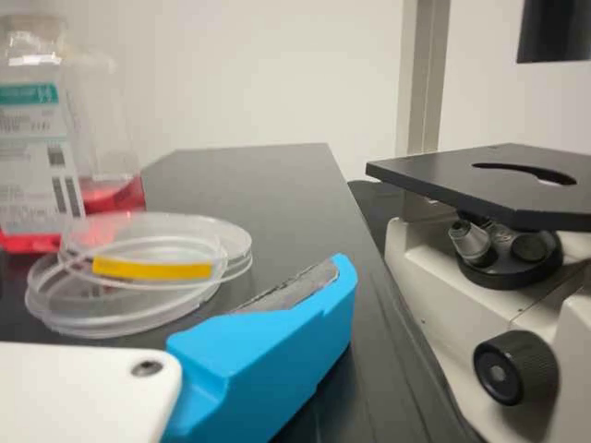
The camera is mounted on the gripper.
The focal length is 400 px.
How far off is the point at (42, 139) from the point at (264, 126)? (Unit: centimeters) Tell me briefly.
The real-world distance between the point at (264, 126) and the point at (42, 139) is approximately 97.6 cm.

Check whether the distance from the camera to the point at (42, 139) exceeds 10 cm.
yes

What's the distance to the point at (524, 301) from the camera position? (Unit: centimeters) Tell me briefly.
The camera is separated from the point at (524, 301) by 29.8 cm.

